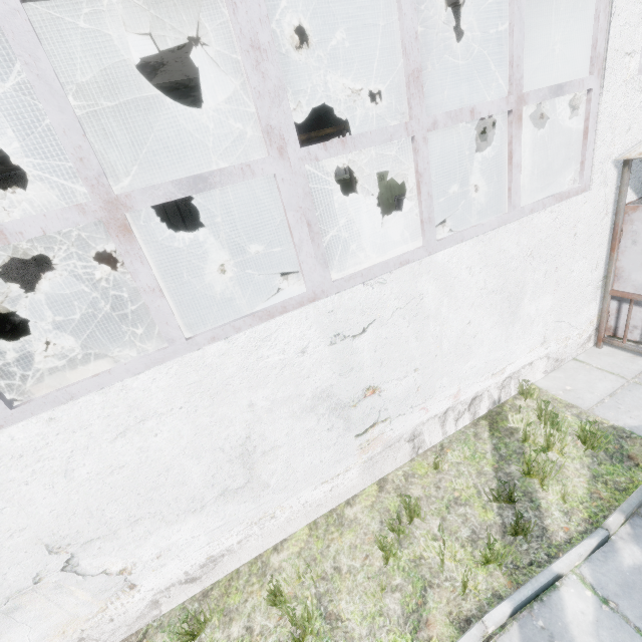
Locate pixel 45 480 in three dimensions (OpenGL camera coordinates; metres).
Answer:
(-2.20, -1.28, -2.57)

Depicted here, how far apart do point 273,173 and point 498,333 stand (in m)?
3.58

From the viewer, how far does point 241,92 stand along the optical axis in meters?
12.4

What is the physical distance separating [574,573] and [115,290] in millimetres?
9549

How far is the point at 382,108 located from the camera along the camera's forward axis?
46.7 feet

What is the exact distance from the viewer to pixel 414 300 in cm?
358

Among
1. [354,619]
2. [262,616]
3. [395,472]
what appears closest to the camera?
[354,619]

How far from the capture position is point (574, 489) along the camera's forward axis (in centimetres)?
350

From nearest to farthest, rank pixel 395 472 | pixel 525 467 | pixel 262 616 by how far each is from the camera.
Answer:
pixel 262 616
pixel 525 467
pixel 395 472

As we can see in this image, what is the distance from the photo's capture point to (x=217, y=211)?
19.1 meters

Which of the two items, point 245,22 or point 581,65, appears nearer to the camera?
point 245,22

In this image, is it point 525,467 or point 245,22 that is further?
point 525,467

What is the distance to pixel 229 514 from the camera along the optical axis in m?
3.43

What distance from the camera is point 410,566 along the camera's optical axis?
3.32 metres

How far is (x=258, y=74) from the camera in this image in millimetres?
2348

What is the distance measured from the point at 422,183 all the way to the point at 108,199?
272cm

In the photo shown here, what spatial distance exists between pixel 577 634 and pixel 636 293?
15.5 feet

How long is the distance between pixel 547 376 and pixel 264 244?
38.2 ft

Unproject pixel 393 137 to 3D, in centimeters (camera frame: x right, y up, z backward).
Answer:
(66, 167, -293)

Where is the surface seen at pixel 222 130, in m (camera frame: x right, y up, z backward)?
(-5.52, 10.62, -17.94)

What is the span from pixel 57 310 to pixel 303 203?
7.94 m

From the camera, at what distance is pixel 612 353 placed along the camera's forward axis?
5.27 m

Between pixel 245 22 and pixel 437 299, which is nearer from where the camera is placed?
pixel 245 22
